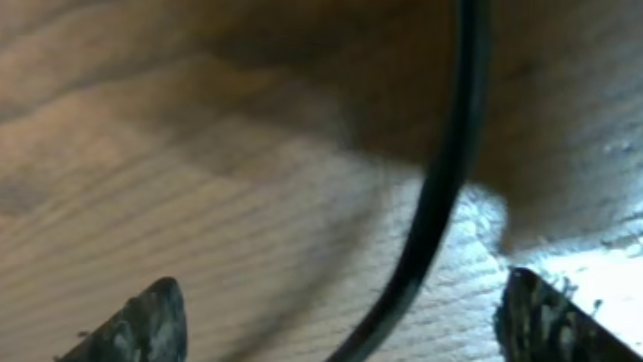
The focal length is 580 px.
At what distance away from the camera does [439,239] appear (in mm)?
110

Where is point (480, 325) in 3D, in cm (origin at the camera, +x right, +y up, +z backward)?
(3.1, -2.8, -11.6)

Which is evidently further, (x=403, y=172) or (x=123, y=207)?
(x=123, y=207)

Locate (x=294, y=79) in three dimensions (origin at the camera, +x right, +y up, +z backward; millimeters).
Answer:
(-5, 18, -104)

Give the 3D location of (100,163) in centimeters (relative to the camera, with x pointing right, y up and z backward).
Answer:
(-4.8, 0.4, -12.8)

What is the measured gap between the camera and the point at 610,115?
0.09 meters

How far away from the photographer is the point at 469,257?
110 millimetres

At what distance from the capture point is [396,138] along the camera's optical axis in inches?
4.05

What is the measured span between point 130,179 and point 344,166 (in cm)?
4.9

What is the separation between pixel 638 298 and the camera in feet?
0.34

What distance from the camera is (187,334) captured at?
0.14m

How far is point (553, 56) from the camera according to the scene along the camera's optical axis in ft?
0.29

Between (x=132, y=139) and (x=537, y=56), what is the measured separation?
0.267ft

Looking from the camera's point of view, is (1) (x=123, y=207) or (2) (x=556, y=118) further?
(1) (x=123, y=207)

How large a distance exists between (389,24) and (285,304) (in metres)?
0.07

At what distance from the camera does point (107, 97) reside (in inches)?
4.68

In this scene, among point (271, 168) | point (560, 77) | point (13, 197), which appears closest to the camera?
point (560, 77)

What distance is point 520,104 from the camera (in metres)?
0.09

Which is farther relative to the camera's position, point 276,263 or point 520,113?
point 276,263

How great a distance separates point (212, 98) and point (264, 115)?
0.01 meters

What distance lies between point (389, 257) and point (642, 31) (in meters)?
0.06

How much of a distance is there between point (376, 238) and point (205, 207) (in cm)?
3.7

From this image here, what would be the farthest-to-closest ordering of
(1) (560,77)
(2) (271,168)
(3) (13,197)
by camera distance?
(3) (13,197) → (2) (271,168) → (1) (560,77)
